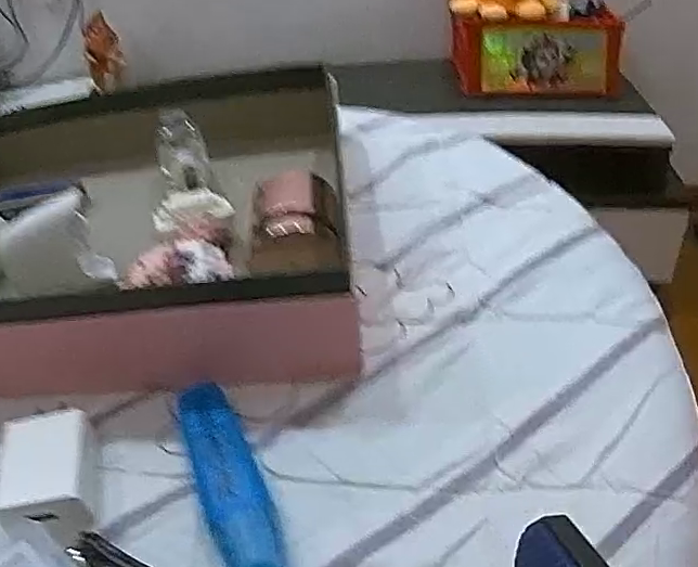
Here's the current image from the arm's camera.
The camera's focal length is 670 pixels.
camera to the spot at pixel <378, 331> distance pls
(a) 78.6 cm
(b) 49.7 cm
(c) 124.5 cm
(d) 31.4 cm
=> (d)
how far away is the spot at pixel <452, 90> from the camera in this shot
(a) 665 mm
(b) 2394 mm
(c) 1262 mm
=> (c)
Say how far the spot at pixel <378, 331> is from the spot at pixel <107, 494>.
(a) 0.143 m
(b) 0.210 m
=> (a)
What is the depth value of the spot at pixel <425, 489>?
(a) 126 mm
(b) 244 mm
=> (b)
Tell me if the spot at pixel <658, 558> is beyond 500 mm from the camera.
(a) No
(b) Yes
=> (a)
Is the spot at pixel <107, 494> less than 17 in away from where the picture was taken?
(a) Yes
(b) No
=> (a)
